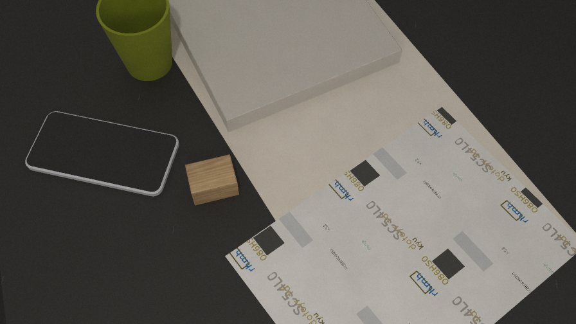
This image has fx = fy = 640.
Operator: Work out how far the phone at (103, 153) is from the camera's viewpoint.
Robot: Roughly 68.8 cm.
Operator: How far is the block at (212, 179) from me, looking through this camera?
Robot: Roughly 64.8 cm.
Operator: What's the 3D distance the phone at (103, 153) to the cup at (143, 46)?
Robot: Roughly 12.2 cm.
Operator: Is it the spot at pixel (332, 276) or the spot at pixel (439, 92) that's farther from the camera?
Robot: The spot at pixel (439, 92).
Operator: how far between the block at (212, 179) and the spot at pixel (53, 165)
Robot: Roughly 17.7 cm.
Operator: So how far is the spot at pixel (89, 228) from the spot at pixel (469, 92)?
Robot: Roughly 44.4 cm.
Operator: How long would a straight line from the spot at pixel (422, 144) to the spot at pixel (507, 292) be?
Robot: Roughly 17.8 cm.
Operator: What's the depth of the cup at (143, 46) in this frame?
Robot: Roughly 67.7 cm.
